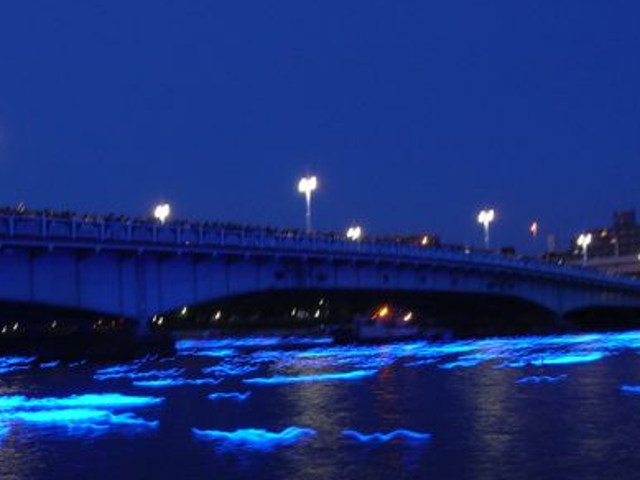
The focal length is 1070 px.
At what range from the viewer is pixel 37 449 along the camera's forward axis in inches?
660

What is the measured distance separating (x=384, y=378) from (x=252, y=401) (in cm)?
740

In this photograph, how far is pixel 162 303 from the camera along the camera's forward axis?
5002 centimetres

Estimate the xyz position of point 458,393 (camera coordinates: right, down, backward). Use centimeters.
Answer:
(324, 362, -2500)

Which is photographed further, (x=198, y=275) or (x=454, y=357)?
(x=198, y=275)

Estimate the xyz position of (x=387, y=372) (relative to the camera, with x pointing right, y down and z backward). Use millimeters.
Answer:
(2222, 4370, -35069)

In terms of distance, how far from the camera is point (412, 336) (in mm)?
75330

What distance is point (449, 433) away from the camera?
668 inches

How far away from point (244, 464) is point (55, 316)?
37047 millimetres

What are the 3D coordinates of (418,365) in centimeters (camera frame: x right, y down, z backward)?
(356, 455, -3845)

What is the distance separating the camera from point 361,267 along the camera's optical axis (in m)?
62.4

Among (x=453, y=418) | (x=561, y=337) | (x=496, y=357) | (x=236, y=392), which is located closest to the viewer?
(x=453, y=418)

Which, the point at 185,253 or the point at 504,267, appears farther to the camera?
the point at 504,267

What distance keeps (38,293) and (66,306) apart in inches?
73.4

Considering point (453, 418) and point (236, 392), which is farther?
point (236, 392)

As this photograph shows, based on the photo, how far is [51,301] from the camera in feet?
143

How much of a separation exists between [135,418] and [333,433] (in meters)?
5.79

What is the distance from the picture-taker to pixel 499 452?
14.4 m

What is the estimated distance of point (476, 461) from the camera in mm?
13715

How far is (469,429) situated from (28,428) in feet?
28.1

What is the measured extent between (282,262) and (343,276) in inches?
219

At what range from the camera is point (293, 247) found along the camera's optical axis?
55438 mm

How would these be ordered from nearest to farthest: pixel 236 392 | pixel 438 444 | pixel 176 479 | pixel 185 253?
pixel 176 479 → pixel 438 444 → pixel 236 392 → pixel 185 253
